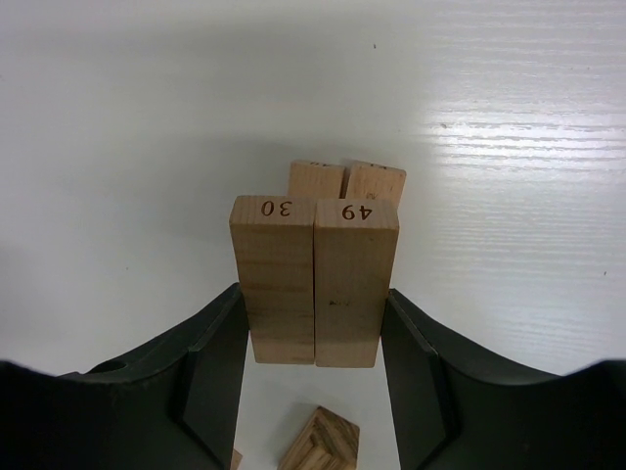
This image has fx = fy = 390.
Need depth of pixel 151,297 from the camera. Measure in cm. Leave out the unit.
23.0

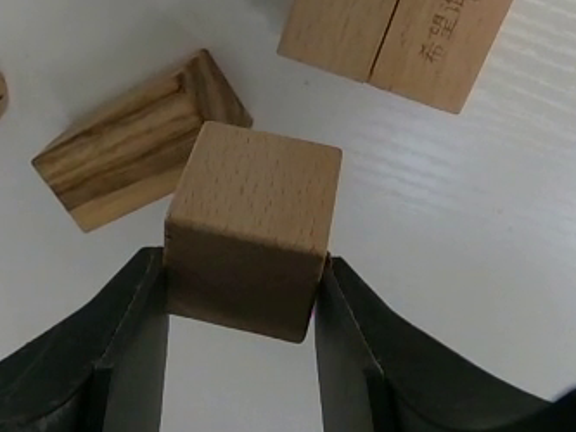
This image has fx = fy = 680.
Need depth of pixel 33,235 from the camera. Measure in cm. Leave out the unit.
26.0

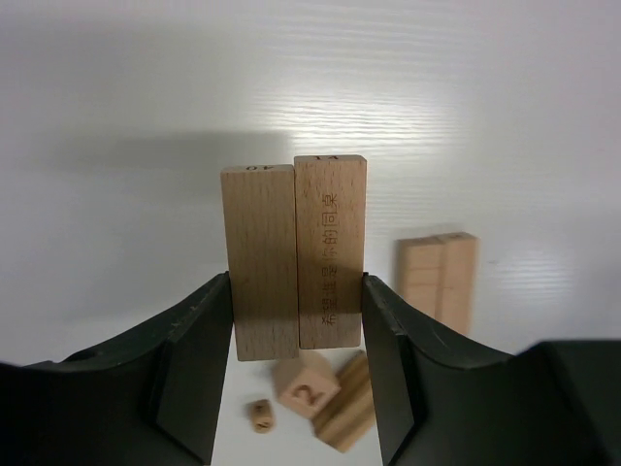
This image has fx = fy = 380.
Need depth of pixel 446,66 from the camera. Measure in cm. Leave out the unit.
22.1

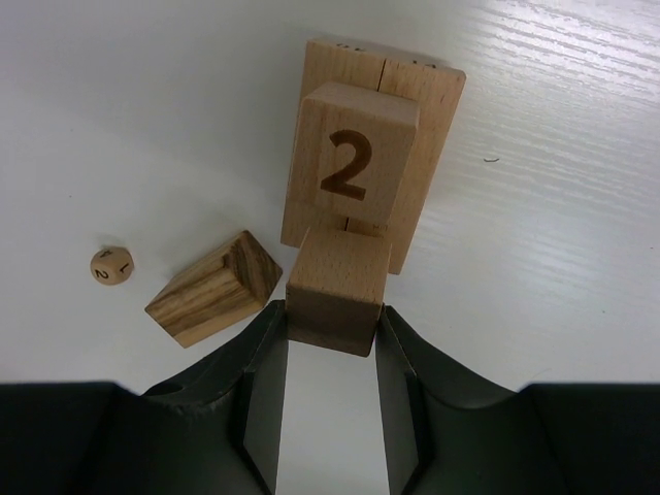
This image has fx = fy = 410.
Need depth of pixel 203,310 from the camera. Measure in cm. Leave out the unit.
19.2

